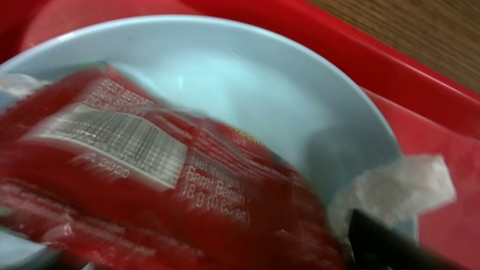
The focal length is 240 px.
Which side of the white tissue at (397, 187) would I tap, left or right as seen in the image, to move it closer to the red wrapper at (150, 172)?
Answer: right
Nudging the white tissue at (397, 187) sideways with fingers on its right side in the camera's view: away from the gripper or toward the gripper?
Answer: toward the gripper
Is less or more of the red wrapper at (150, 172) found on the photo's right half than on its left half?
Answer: less
